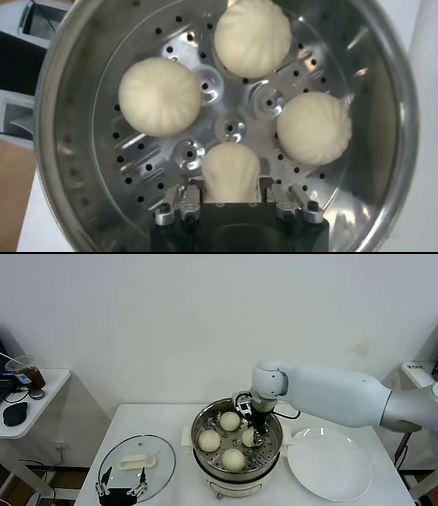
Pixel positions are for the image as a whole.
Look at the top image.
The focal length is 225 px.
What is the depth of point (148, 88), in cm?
19.4
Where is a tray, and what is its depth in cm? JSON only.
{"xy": [235, 102], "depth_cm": 24.5}
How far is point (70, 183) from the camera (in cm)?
18.5
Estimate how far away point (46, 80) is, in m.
0.165
